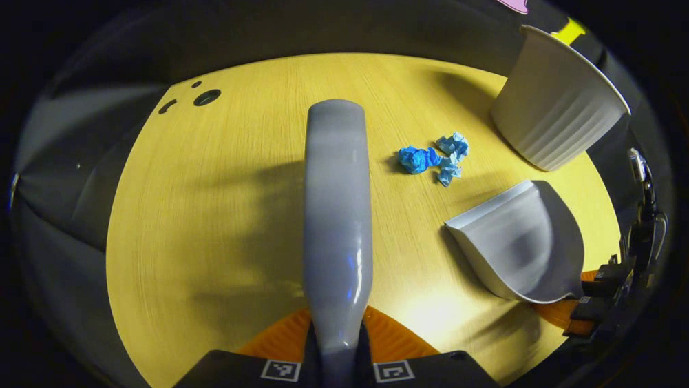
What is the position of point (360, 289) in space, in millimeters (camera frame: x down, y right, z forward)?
(54, 8, 100)

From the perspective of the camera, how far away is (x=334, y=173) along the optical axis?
0.118m

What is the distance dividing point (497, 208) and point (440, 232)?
9.8cm

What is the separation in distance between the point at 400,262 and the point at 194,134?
333mm

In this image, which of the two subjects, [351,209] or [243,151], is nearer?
[351,209]

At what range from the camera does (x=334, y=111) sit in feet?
0.429

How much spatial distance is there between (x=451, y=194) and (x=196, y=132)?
1.188 feet

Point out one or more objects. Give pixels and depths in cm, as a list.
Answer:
- bench [230, 196]: 21.5 cm
- broom [336, 217]: 11.0 cm

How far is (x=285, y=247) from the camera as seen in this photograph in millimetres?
193

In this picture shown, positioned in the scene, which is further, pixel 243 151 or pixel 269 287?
pixel 243 151

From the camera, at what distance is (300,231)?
202 millimetres

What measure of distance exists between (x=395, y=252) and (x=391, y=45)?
1.577 ft

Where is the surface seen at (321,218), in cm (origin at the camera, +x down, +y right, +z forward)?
(1.4, -1.1, 11.0)

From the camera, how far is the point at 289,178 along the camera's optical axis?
230 mm

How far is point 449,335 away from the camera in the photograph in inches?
6.18

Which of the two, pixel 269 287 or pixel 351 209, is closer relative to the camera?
pixel 351 209

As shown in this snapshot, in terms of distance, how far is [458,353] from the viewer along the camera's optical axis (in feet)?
0.198

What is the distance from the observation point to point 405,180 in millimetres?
241
